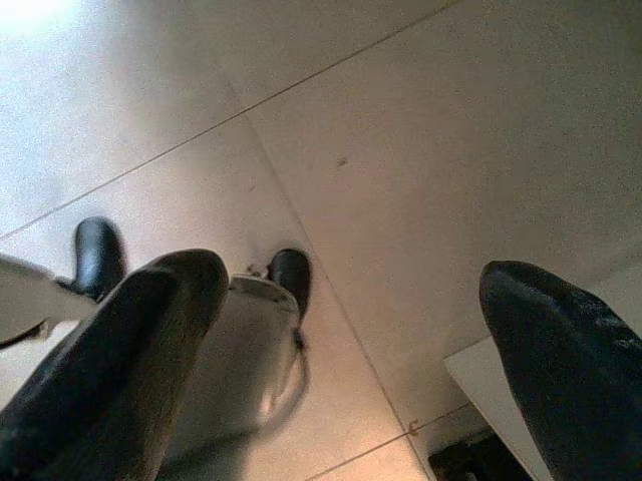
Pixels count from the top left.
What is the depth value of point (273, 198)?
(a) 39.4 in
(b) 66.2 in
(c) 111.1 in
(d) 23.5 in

(d)

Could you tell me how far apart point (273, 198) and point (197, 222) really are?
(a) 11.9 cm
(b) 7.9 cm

(a)

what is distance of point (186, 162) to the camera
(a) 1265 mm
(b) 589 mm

(b)

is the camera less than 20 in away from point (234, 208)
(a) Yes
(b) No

(b)

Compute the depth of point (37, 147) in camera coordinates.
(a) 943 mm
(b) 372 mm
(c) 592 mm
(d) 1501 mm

(c)

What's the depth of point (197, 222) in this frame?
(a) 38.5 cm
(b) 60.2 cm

(b)

